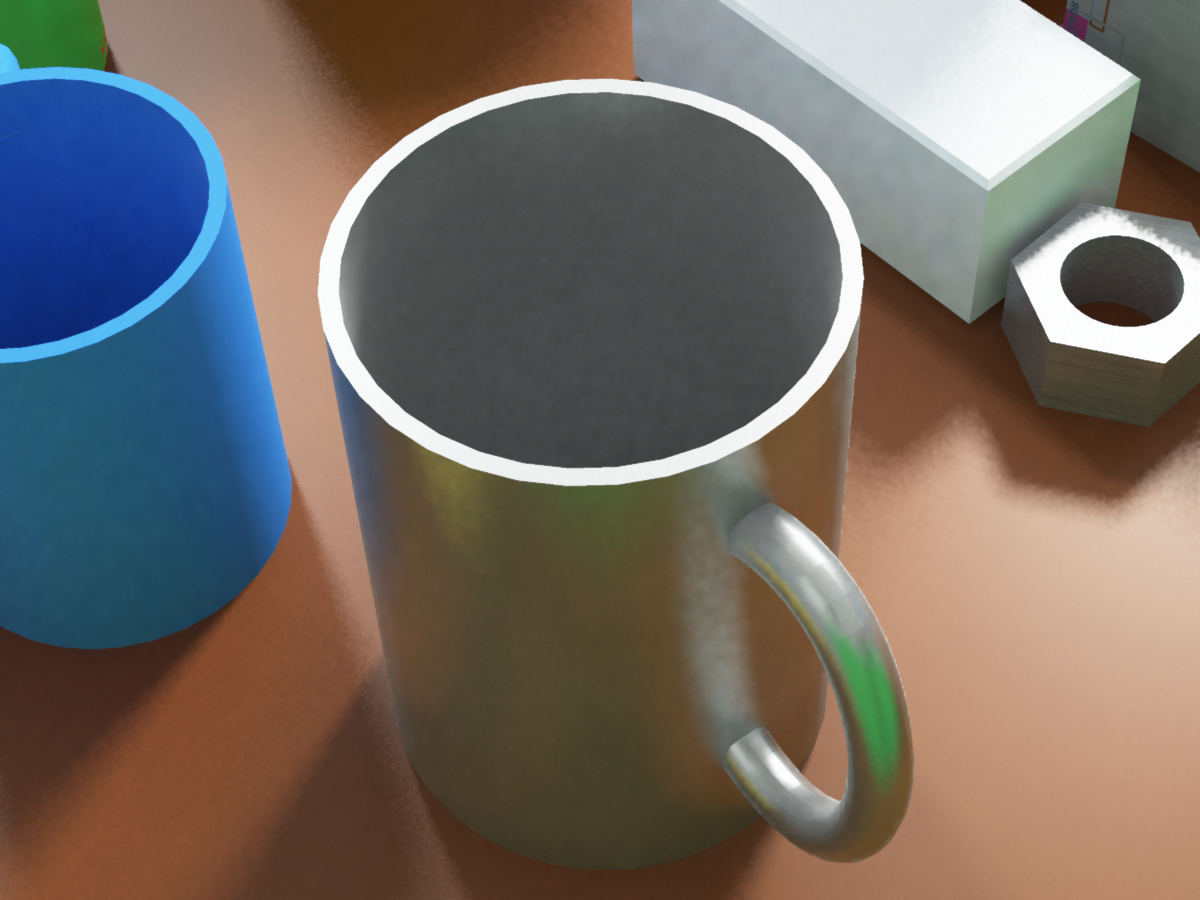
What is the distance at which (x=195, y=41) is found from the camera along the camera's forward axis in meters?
0.557

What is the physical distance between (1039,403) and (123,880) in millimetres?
202

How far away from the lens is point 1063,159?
1.573ft

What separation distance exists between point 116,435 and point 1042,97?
0.197 m

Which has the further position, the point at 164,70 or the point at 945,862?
the point at 164,70

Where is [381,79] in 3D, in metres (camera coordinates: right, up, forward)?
(-0.050, 0.085, 0.548)

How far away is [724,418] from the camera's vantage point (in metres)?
0.436

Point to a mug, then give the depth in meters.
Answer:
[629,586], 0.353 meters

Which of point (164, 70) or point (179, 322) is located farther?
point (164, 70)

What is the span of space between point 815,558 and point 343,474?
0.159m

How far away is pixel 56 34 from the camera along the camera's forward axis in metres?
0.518

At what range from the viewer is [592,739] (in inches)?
15.25

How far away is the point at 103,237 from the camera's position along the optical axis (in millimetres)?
461

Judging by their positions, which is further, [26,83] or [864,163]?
[864,163]

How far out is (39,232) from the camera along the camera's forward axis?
457 millimetres

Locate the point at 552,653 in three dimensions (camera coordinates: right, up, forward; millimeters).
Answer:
(-7, -31, 368)

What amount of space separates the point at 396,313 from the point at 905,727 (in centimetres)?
11.0

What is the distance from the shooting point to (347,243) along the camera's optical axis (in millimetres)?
364
